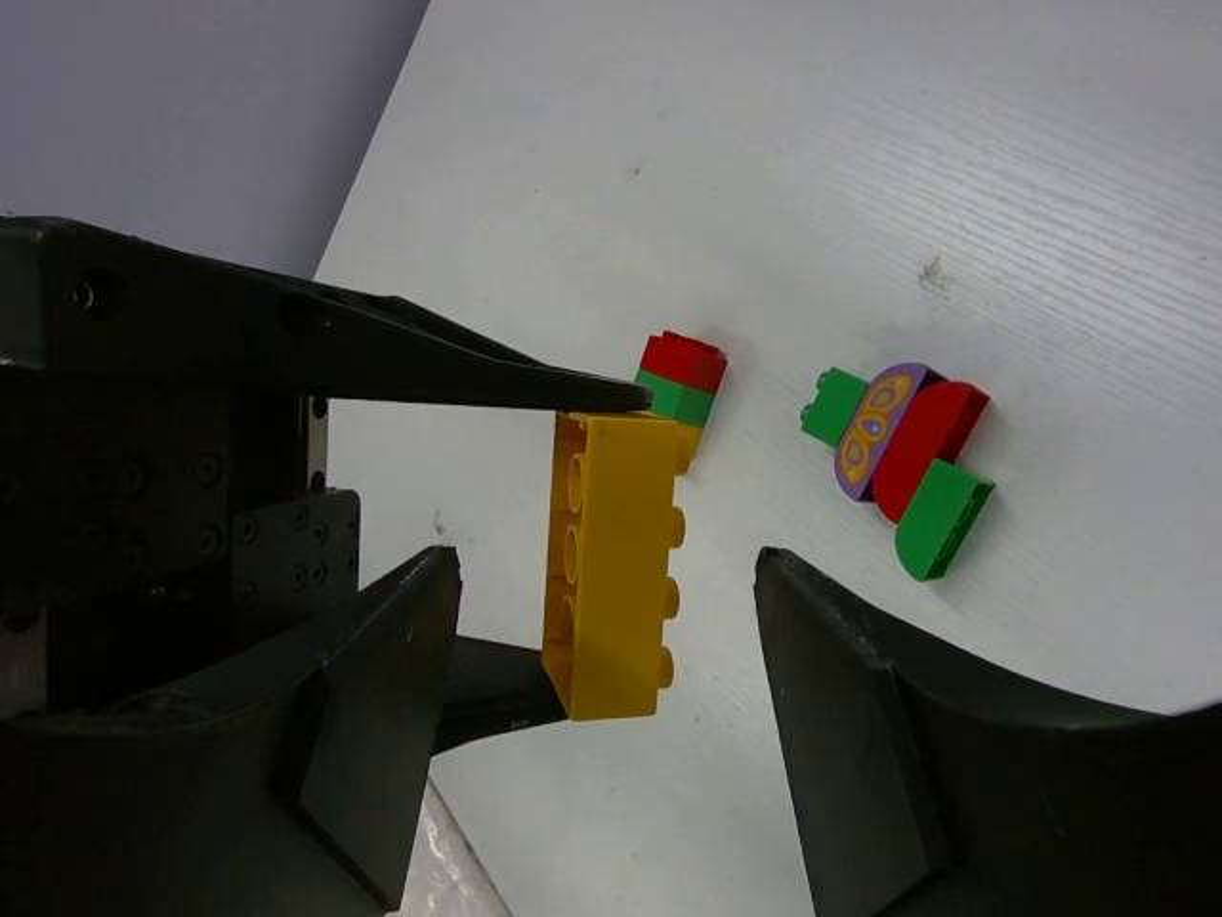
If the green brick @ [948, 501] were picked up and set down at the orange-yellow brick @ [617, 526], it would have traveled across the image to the left.
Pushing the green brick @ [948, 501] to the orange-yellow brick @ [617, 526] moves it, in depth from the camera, closer
